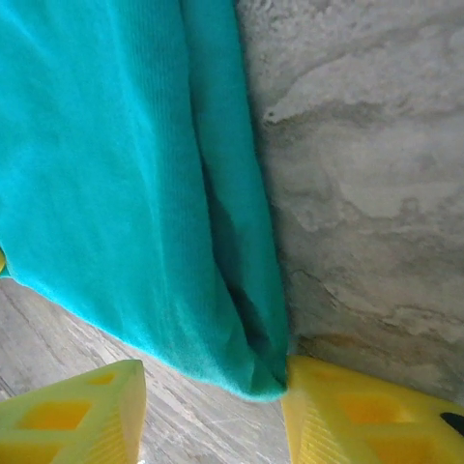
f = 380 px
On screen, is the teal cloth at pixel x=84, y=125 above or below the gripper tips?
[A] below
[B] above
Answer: B
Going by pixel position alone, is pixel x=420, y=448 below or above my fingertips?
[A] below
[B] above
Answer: A
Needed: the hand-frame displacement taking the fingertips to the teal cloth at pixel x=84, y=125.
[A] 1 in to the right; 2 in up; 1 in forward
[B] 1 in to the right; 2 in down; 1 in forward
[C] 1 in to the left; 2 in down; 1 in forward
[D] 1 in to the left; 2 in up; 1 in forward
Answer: D
